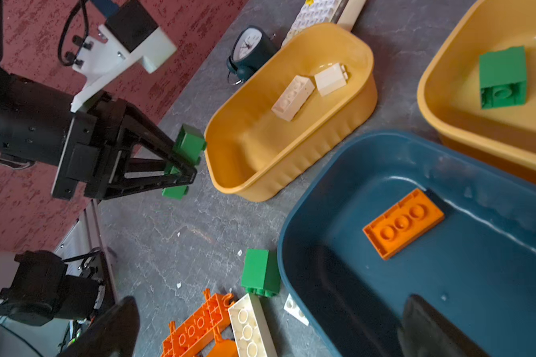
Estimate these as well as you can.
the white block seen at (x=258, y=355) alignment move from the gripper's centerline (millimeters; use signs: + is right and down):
(-8, 189)
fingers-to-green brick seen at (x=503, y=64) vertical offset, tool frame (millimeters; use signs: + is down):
-54
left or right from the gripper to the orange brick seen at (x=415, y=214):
right
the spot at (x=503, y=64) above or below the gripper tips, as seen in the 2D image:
above
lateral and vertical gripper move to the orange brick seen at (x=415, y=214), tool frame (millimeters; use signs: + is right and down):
(137, 63)
